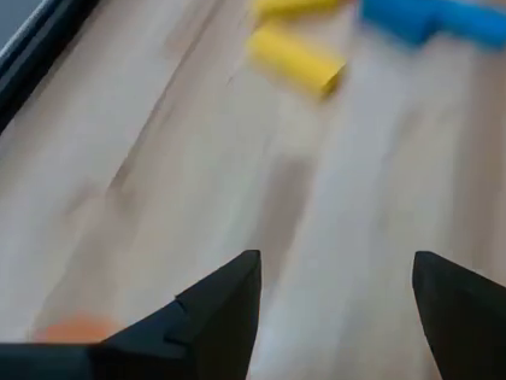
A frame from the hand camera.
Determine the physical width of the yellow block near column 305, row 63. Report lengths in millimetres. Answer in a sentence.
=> The physical width of the yellow block near column 305, row 63 comes out to 29 millimetres.
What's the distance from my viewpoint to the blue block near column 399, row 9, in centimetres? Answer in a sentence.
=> Measured from the camera, the blue block near column 399, row 9 is 30.0 centimetres away.
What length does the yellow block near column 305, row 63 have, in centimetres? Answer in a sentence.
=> Judging from the image, the yellow block near column 305, row 63 is about 7.6 centimetres long.
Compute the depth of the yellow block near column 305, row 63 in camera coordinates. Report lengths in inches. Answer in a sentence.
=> In camera coordinates, the yellow block near column 305, row 63 has a depth of 11.5 inches.
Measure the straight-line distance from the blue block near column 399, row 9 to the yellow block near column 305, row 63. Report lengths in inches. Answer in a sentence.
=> The yellow block near column 305, row 63 lies at a distance from the blue block near column 399, row 9 of about 3.4 inches.
